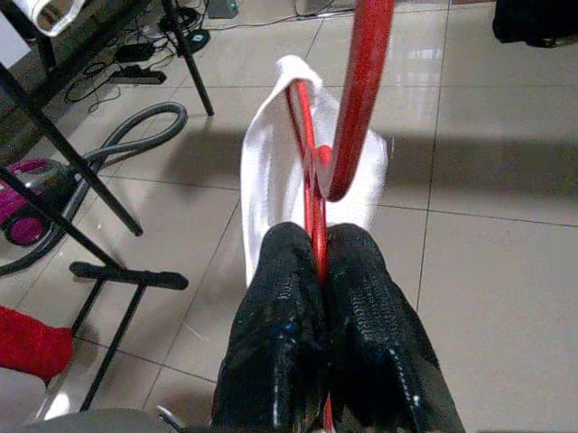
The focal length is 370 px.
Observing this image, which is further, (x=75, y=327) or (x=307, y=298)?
(x=75, y=327)

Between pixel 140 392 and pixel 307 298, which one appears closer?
pixel 307 298

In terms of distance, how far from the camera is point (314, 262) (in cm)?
7.4

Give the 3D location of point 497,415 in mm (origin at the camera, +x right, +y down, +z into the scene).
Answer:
(394, 384, 680)

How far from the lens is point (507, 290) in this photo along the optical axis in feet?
2.636

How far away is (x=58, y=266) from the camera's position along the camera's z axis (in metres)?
1.167

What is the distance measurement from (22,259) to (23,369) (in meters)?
0.605

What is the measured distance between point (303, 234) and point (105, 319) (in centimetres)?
107.2

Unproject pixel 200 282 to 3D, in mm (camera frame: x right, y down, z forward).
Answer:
(-239, 189, 974)

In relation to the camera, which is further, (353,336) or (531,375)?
(531,375)

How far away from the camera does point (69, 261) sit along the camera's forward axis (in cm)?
116.6

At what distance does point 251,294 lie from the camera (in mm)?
67

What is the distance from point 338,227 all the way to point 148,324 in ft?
3.210

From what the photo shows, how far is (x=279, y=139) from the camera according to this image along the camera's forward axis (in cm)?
13.9

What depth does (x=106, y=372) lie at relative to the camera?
893 mm

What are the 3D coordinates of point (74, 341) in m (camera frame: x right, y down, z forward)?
(-0.580, 0.347, 0.967)

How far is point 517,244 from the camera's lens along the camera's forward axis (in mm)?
853

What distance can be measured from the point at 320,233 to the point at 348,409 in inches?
1.45

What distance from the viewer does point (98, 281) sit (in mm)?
1055

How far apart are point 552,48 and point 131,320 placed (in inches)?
61.65

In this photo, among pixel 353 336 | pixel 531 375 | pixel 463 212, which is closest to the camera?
pixel 353 336

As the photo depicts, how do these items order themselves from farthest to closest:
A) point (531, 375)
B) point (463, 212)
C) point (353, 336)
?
point (463, 212), point (531, 375), point (353, 336)

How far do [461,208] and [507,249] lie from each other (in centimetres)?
14.5
